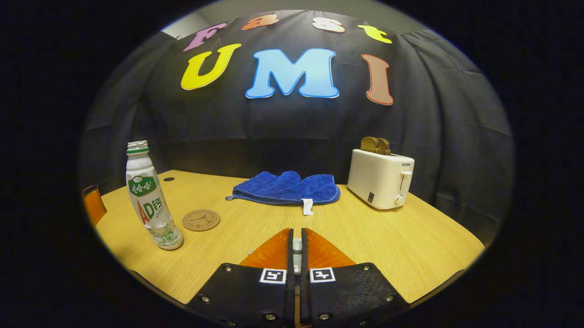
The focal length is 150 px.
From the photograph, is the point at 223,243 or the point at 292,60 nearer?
the point at 223,243

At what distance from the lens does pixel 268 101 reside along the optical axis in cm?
50.8

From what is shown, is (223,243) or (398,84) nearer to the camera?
(223,243)

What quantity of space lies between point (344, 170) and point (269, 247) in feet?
1.72

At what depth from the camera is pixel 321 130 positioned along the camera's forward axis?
1.753ft

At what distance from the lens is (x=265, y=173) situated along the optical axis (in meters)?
0.53

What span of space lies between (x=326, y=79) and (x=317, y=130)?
26.0 centimetres

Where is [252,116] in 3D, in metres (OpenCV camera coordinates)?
(-0.156, -0.224, 0.519)

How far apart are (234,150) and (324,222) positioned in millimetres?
451

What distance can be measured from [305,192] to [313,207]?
0.05 m

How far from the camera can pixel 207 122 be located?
517mm

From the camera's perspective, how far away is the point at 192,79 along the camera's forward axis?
43.5 cm

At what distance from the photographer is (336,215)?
0.31 meters

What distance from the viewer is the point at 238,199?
1.208ft

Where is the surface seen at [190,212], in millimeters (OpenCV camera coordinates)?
(-230, 115, 256)

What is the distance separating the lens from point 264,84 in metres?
0.49

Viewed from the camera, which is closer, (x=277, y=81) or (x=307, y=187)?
(x=307, y=187)

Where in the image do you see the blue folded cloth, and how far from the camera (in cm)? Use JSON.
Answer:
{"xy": [285, 187], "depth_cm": 39.0}
